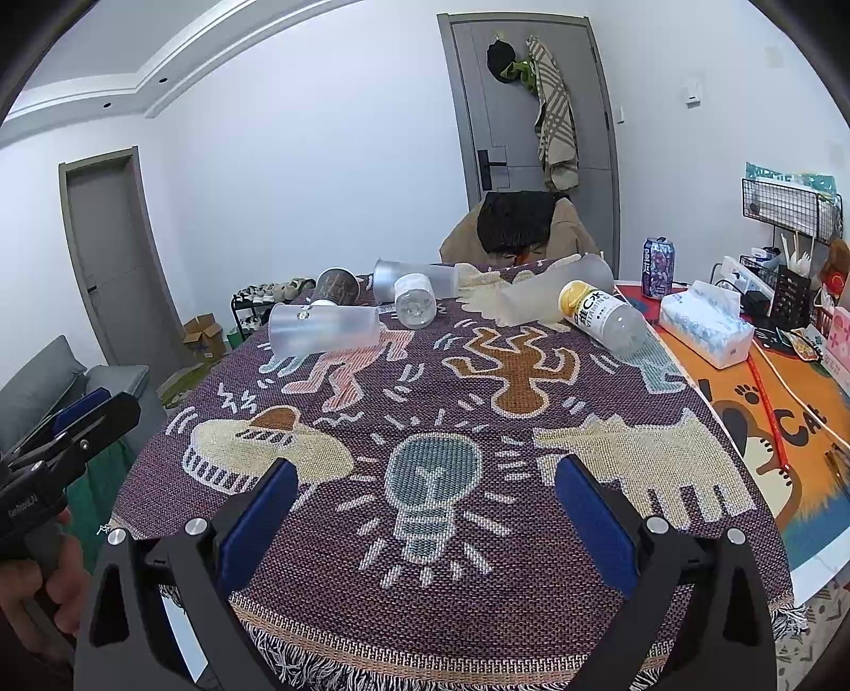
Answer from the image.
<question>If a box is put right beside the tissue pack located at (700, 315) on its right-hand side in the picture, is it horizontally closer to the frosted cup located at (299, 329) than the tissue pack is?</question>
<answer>no</answer>
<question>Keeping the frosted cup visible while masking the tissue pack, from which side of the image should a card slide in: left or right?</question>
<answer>right</answer>
